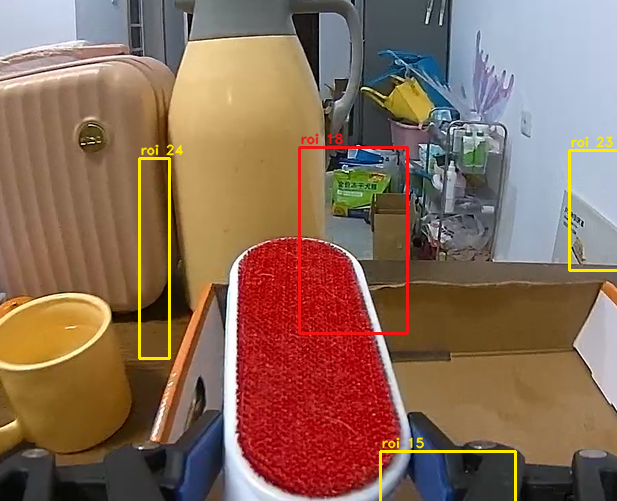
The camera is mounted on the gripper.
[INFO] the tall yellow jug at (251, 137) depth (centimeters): 39.3
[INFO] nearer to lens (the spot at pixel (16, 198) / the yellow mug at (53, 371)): yellow mug at (53, 371)
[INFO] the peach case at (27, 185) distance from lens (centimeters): 39.1
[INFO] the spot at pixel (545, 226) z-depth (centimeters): 156.7
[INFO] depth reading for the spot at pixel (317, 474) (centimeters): 11.3
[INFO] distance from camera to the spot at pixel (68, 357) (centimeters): 28.0
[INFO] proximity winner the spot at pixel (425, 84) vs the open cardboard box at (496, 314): open cardboard box at (496, 314)
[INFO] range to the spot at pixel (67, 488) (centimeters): 8.5
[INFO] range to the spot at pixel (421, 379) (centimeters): 37.3
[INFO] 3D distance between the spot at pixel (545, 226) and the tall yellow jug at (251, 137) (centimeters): 143.8
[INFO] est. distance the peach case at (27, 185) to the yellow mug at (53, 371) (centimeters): 19.6
